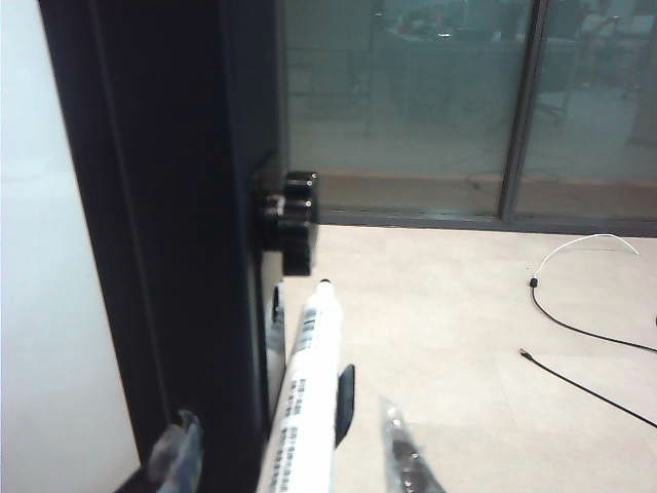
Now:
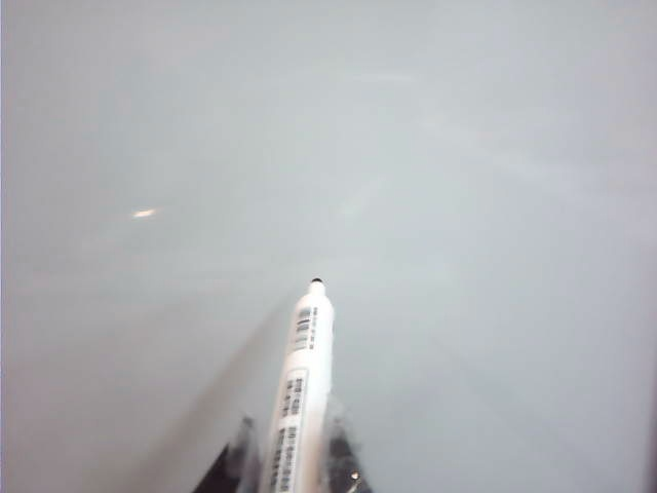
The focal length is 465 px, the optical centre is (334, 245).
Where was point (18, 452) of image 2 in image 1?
out of view
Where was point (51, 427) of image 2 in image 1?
out of view
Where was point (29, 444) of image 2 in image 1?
out of view
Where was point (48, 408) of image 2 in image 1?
out of view
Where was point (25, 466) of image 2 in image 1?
out of view
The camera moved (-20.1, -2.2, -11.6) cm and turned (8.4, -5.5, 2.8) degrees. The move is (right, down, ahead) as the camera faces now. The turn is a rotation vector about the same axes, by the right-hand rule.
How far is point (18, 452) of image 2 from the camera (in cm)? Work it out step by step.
Match in image 1: out of view, so can't triangulate
Estimated depth ≈ 28.8 cm
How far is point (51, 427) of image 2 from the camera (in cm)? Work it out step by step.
Match in image 1: out of view, so can't triangulate
Estimated depth ≈ 28.3 cm
